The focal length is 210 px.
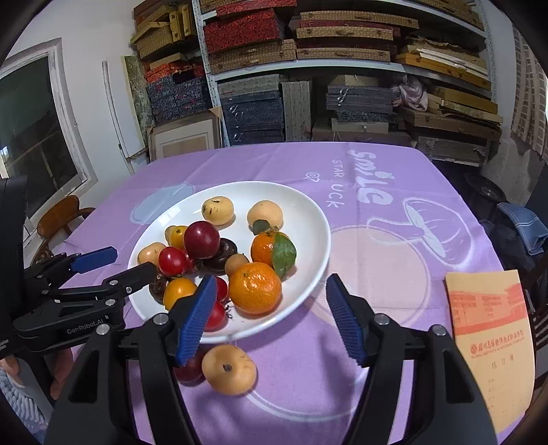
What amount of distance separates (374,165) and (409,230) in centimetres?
21.8

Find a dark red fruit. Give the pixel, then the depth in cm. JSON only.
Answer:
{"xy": [188, 370], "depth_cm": 13.2}

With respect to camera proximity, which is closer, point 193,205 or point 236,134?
point 193,205

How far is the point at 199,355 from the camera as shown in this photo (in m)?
0.148

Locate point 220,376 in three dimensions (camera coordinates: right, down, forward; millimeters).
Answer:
(-39, 114, 126)

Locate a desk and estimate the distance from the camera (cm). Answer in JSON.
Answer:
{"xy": [422, 302], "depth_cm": 16.8}

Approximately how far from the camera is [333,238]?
0.264 meters

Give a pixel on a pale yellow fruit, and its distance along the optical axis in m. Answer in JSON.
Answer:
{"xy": [228, 369], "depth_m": 0.131}

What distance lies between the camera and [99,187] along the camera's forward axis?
3.457 feet

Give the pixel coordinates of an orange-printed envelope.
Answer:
[493, 339]

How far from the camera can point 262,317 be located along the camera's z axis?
17.4 centimetres

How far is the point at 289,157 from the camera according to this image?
0.495 meters

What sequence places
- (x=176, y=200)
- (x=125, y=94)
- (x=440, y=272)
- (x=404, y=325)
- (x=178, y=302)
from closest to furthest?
1. (x=178, y=302)
2. (x=404, y=325)
3. (x=440, y=272)
4. (x=176, y=200)
5. (x=125, y=94)

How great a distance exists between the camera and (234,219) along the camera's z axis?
31.1cm

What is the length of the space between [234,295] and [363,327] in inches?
4.96

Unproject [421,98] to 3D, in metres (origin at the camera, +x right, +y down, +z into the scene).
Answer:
(0.921, -0.783, 0.859)

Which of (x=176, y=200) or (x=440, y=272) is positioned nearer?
(x=440, y=272)

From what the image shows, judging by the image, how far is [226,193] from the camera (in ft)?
1.093

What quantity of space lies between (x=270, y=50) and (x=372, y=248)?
3.894 feet

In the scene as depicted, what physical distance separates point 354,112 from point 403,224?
3.351ft

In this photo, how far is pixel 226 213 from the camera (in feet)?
0.940
